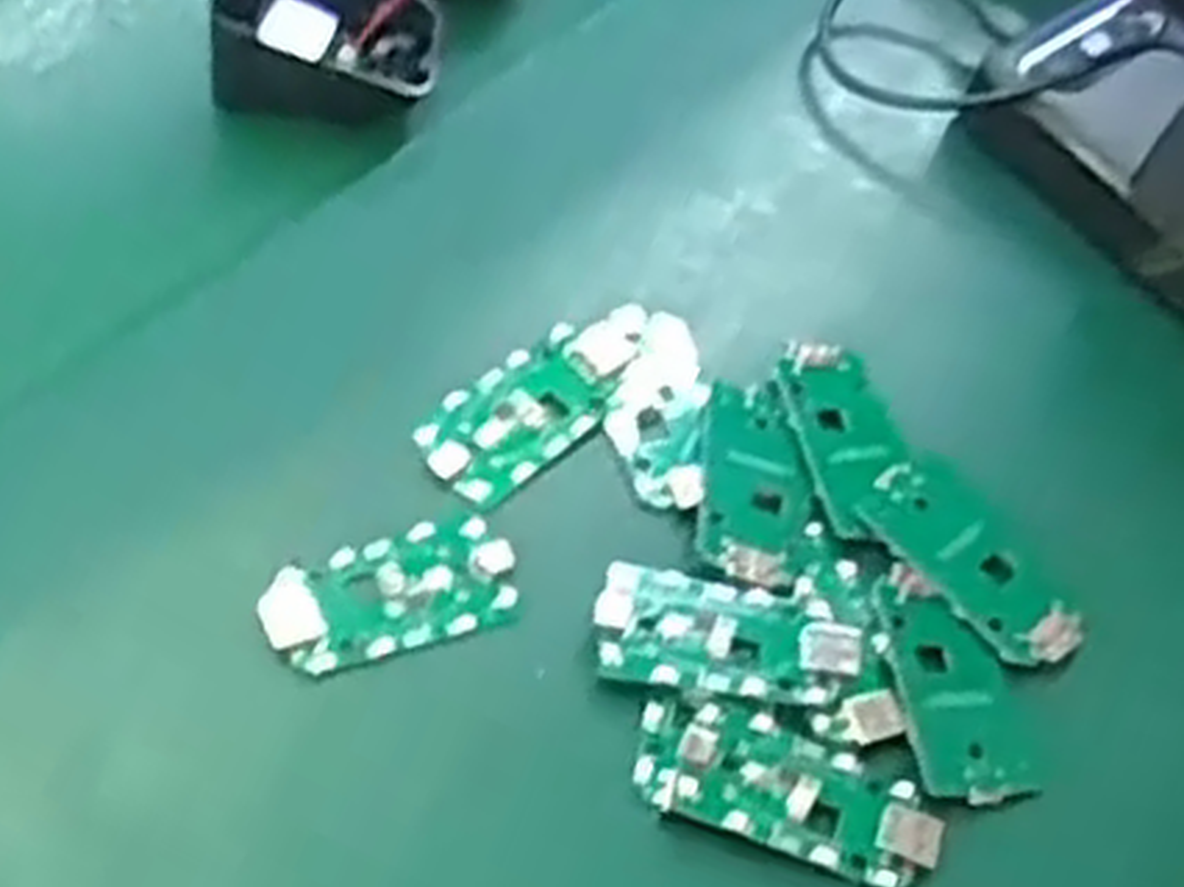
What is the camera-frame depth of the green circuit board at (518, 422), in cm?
44.9
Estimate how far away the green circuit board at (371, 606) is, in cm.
41.2
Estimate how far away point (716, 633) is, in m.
0.40
